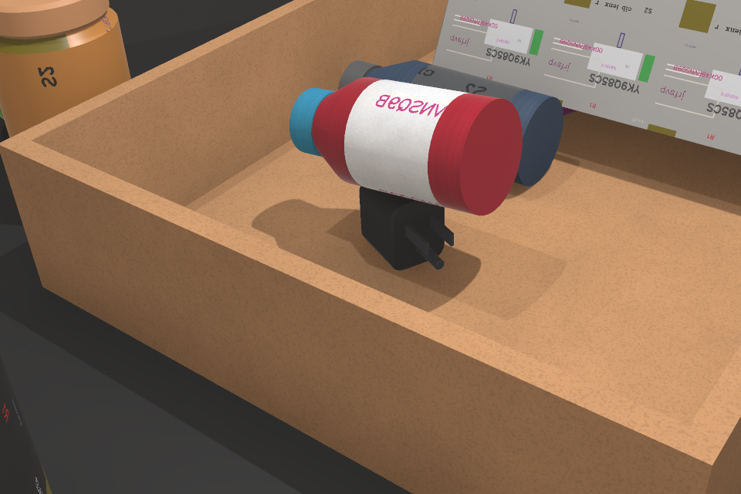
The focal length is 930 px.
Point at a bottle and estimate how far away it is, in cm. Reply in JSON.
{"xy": [414, 141], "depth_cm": 36.3}
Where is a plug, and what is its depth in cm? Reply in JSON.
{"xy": [404, 228], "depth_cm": 40.6}
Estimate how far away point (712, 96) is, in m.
0.43
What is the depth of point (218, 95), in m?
0.47
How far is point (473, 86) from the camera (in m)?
0.47
